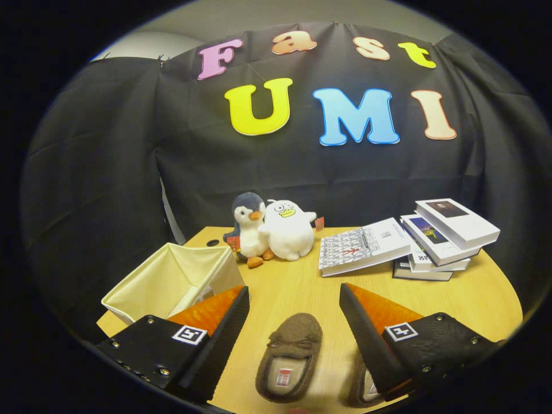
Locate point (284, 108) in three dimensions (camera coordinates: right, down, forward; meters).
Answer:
(0.027, -0.480, 0.704)

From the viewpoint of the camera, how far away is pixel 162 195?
969mm

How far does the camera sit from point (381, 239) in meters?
0.420

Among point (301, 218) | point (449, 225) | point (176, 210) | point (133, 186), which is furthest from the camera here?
point (176, 210)

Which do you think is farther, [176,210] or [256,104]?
[176,210]

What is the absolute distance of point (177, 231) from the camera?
1.101 m

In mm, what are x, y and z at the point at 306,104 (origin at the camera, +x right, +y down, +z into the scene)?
(117, -494, 677)

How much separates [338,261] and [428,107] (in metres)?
0.846

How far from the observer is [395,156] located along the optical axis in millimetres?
645

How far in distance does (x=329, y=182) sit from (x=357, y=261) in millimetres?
461

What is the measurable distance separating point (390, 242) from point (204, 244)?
668 millimetres

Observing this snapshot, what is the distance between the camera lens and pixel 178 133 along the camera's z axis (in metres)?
0.843

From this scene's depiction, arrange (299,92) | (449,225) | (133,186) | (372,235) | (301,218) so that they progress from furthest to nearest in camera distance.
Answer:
1. (133,186)
2. (299,92)
3. (301,218)
4. (372,235)
5. (449,225)

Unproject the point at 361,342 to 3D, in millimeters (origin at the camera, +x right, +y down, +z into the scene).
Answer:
(47, 91, 73)

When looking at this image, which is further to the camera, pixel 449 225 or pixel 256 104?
pixel 256 104

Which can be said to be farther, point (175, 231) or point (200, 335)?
point (175, 231)

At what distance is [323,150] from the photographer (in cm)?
72.8

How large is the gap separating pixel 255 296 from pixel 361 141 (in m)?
0.735

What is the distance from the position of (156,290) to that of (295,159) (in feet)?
2.381

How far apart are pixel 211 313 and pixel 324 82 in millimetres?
897

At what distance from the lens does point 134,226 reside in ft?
2.532

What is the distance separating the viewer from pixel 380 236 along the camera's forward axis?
44.0 cm

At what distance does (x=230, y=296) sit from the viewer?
0.120m
